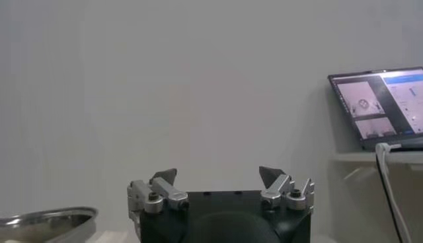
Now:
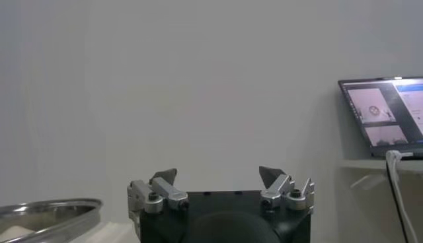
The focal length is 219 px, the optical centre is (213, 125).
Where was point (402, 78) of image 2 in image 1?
[389, 70]
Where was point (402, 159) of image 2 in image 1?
[390, 151]
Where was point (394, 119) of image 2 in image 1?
[383, 111]
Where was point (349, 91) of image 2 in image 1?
[338, 85]
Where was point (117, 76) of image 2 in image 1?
[107, 80]
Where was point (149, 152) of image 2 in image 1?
[143, 155]
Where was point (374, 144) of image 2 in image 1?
[364, 136]
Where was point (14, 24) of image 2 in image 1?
out of view
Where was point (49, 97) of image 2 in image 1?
[38, 104]
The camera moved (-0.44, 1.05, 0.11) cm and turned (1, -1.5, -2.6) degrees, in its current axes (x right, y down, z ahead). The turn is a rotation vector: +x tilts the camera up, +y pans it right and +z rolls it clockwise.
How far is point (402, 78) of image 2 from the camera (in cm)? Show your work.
Match in image 1: (389, 70)
Lens distortion: small
Corrected for the turn = (389, 70) rotated by (-1, 1.5, 2.6) degrees = (400, 81)
Parallax in y = 81 - 78 = 3 px, too small to triangulate
Depth ≈ 69.1 cm
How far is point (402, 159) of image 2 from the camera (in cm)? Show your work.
Match in image 1: (390, 151)
Lens distortion: small
Corrected for the turn = (390, 151) rotated by (-1, 1.5, 2.6) degrees = (399, 164)
Parallax in y = 164 - 159 = 5 px, too small to triangulate
Depth ≈ 46.2 cm
